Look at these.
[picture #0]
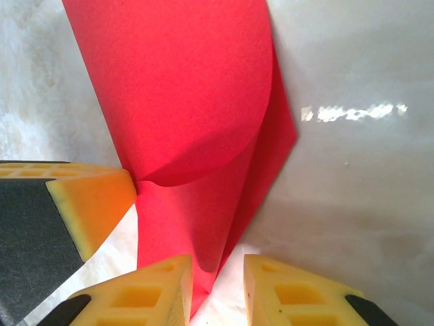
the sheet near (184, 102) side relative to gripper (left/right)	Left
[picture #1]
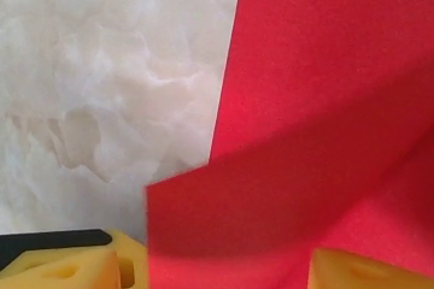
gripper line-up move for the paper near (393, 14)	3.7 cm right, 4.4 cm up
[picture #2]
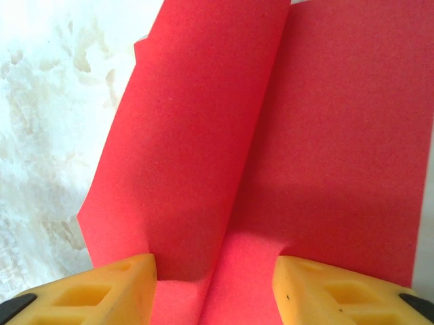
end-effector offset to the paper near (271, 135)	1.6 cm right, 4.6 cm up, 0.7 cm forward
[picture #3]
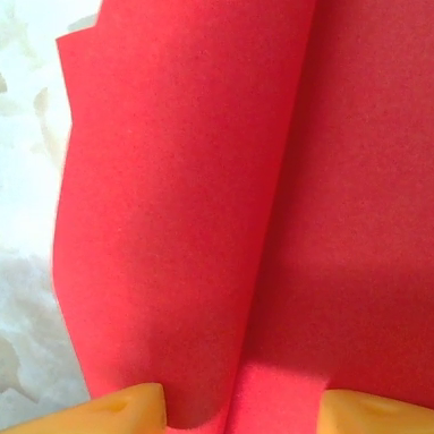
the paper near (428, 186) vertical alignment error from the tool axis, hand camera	4.9 cm up
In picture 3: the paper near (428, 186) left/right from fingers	2.7 cm right
